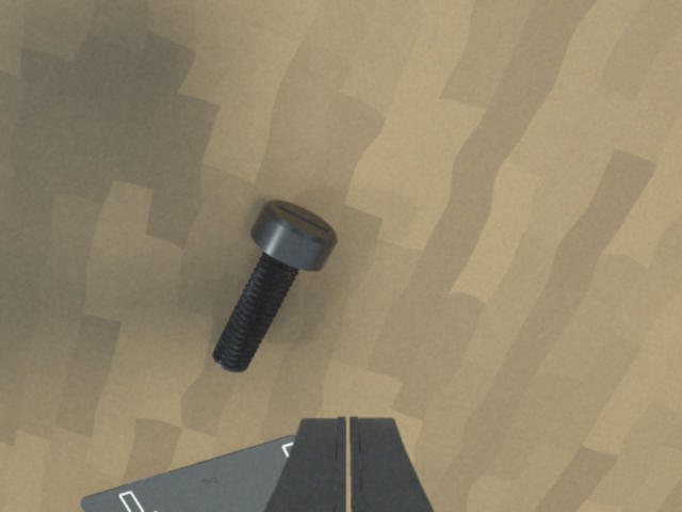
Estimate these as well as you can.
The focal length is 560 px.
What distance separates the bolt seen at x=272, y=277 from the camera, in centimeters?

15.3 centimeters

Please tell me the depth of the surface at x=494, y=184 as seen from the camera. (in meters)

0.161 meters

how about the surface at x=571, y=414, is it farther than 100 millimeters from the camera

yep

